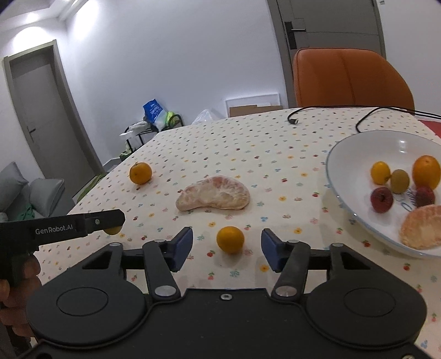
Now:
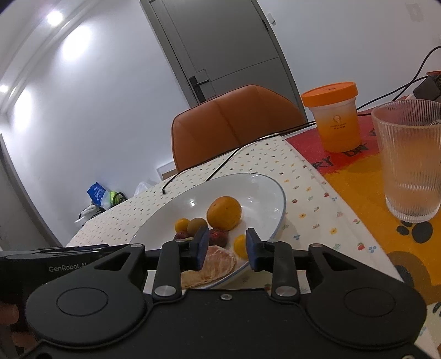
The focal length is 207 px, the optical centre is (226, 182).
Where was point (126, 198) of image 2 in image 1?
[183, 121]
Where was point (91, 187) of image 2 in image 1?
[148, 103]
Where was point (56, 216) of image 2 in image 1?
[98, 127]
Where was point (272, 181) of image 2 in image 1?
out of view
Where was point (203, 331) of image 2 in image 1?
on the gripper
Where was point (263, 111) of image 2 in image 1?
[382, 81]
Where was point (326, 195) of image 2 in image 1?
out of view
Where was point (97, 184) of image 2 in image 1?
[155, 101]
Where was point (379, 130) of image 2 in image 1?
out of view
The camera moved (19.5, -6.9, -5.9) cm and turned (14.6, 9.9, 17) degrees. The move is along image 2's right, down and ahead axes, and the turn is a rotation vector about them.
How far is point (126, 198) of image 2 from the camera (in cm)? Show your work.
Same point in image 1: (183, 121)
Lens distortion: too large to triangulate
Depth by eye ≈ 193.7 cm
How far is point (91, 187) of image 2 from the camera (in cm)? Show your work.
Same point in image 1: (148, 103)
Lens distortion: too large to triangulate
Depth by eye ≈ 171.2 cm
